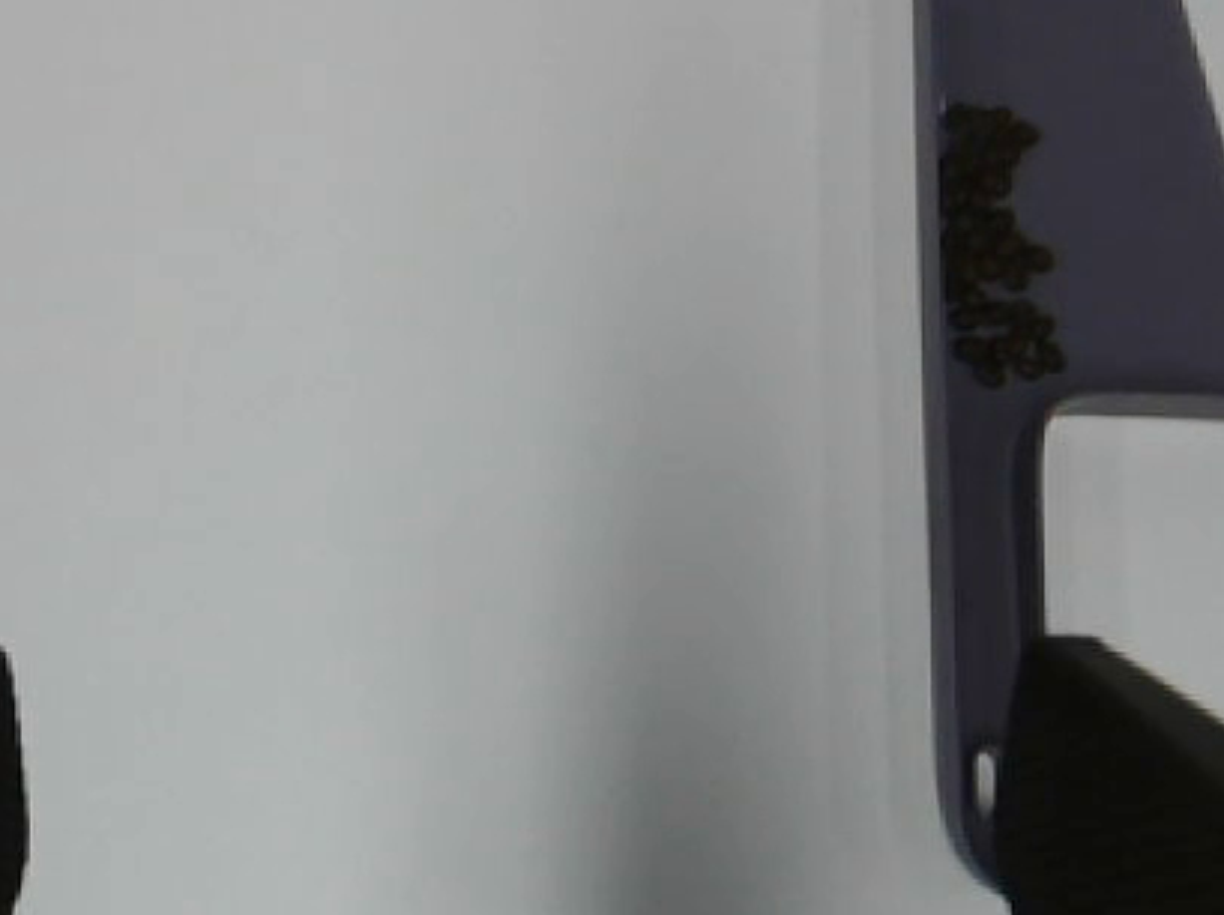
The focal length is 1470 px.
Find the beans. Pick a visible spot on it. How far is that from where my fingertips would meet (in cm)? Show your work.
Where the fingertips would meet: at (511, 744), depth ≈ 12.1 cm
Beans: at (998, 243), depth ≈ 47.6 cm
Forward = object depth - fingertip depth = 47.6 - 12.1 = 35.5 cm
Right of the fingertips ≈ 15.6 cm
Down from the fingertips ≈ -6.8 cm
Total distance = √(forward² + right² + down²) = √(35.5² + 15.6² + (-6.8)²) = 39.4 cm
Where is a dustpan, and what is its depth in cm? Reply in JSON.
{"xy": [1102, 64], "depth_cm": 49.4}
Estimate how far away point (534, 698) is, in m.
0.442
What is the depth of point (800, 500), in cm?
45.8
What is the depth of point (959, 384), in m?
0.463
